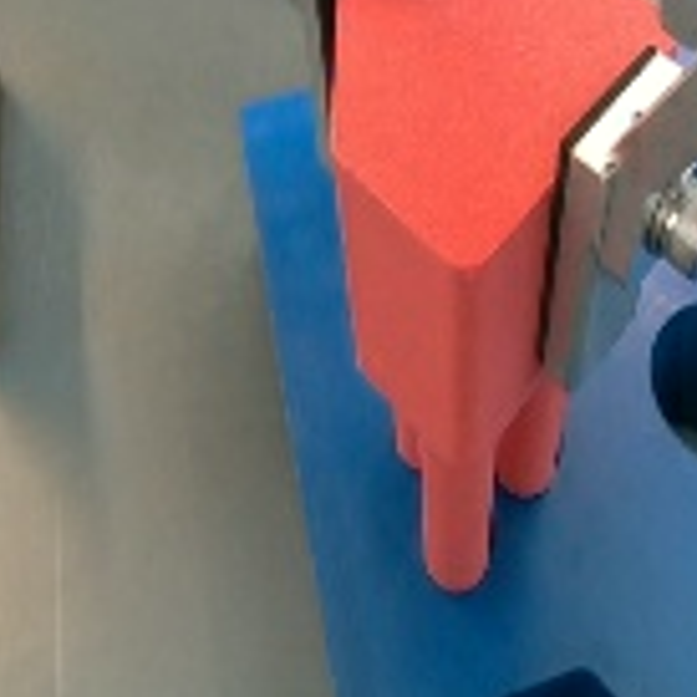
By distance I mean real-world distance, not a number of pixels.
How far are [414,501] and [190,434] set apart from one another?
0.340 feet

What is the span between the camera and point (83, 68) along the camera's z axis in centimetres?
37.2

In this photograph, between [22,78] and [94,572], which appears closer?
[94,572]

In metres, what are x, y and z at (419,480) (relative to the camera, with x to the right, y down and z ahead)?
(0.019, 0.026, 0.205)

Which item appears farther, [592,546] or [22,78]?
[22,78]

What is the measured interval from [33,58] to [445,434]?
313mm

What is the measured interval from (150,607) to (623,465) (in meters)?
0.146

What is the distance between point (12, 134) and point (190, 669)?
20.6cm

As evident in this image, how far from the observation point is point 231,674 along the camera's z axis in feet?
0.782

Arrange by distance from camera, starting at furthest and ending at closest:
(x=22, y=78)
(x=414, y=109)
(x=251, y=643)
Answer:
(x=22, y=78), (x=251, y=643), (x=414, y=109)

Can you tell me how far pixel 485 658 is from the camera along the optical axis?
182mm

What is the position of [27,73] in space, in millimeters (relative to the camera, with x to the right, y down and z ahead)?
(-143, -92, 374)

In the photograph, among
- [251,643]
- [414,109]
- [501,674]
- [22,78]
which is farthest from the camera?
[22,78]

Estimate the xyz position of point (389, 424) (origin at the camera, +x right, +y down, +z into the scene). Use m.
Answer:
(0.011, 0.016, 0.213)

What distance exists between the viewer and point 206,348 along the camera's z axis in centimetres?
29.5

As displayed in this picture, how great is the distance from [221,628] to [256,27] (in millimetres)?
221

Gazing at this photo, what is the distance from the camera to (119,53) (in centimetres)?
37.6

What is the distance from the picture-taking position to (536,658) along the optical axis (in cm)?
18.1

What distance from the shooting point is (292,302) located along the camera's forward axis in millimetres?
235

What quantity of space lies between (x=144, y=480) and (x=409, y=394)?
159 millimetres

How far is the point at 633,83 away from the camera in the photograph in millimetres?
111

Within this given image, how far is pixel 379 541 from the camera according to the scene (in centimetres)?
19.8

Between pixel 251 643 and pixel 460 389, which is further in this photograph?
pixel 251 643
